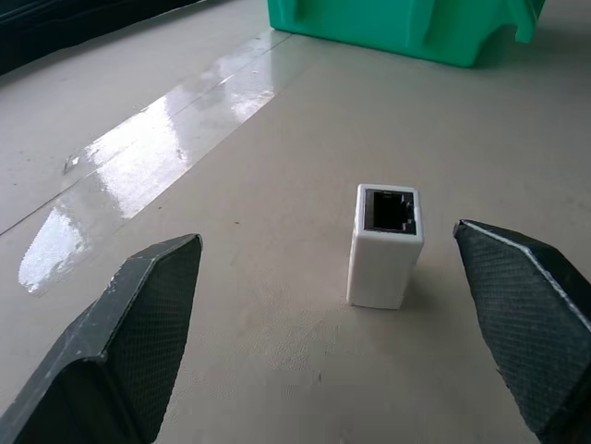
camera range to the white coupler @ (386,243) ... 3.7 inches
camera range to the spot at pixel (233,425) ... 3.8 inches
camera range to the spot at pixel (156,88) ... 9.3 inches
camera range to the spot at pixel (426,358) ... 4.1 inches
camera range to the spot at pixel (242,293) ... 4.9 inches
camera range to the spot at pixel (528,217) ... 5.5 inches
